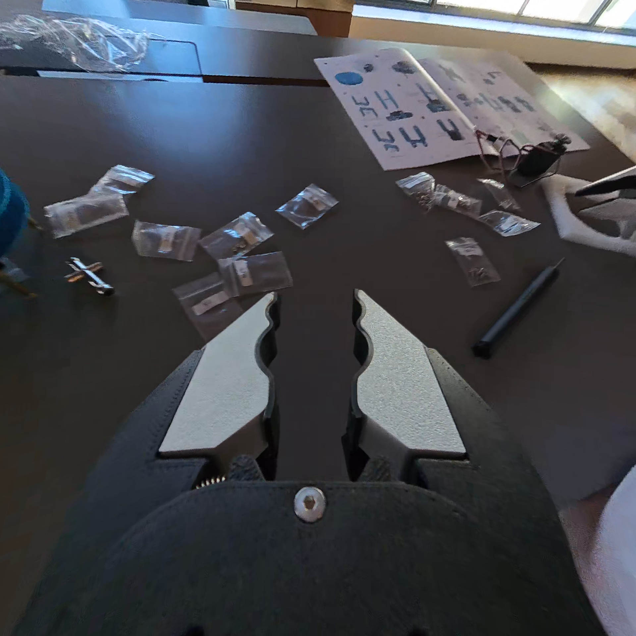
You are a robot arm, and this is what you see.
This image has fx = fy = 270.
| greater camera distance (pixel column 579, row 321, pixel column 362, row 124) | pixel column 362, row 124 |
| closer one (pixel column 47, row 121, pixel column 223, row 460) | pixel column 223, row 460 |
| foreground pick, pixel column 96, row 233 vs pixel column 513, row 219 | pixel column 96, row 233 |
| depth at pixel column 193, row 354 | 92 millimeters |
| pixel column 362, row 124 ↔ pixel column 223, row 460 distance | 462 millimeters |
